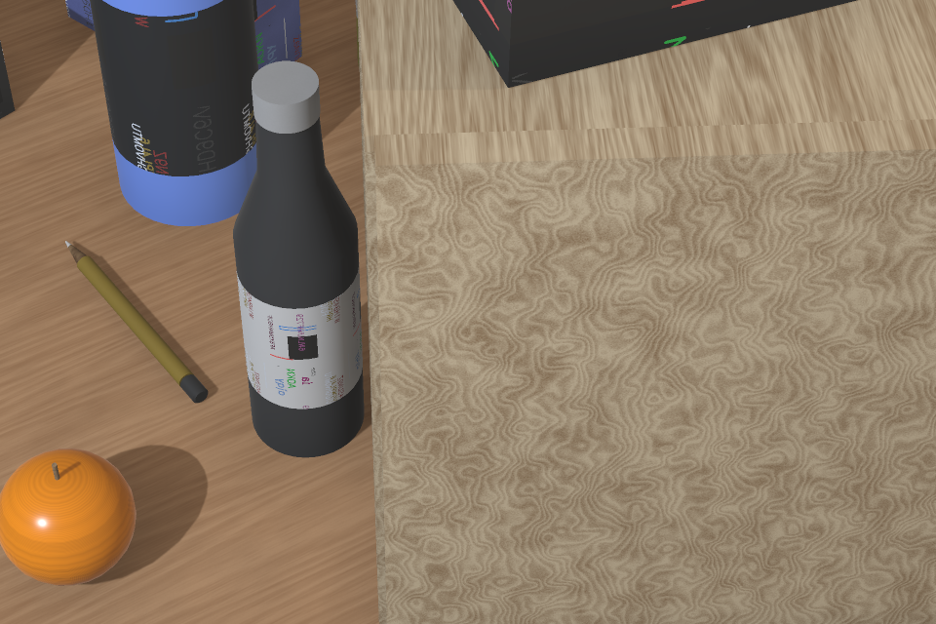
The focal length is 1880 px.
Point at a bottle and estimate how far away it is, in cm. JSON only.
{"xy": [298, 276], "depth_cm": 88.7}
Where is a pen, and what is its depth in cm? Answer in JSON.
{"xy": [139, 326], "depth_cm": 103.6}
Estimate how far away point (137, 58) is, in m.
1.013
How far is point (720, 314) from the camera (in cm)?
73.3
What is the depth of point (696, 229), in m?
0.698
